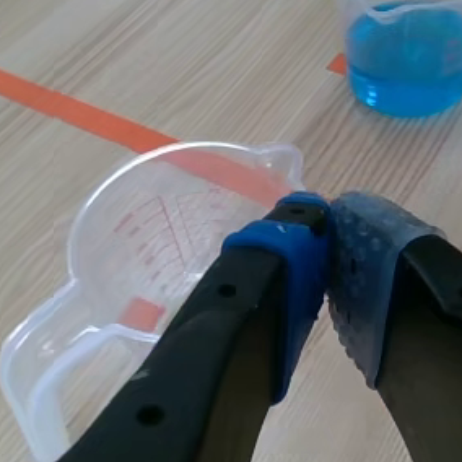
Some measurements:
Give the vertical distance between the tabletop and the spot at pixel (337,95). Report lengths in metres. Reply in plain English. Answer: Its height is 0.000m.
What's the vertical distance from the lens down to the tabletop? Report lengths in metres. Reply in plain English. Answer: It's 0.273m up.
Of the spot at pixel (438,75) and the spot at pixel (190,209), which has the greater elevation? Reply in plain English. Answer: It's the spot at pixel (190,209).
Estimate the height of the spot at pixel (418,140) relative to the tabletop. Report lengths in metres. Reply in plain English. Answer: Its height is 0.000m.
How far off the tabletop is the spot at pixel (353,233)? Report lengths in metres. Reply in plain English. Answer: Its height is 0.187m.
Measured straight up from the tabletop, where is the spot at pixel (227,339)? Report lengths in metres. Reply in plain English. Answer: Its height is 0.209m.
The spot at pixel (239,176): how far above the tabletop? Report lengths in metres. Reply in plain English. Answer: It's 0.078m up.
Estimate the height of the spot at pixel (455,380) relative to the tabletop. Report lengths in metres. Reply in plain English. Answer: Its height is 0.198m.
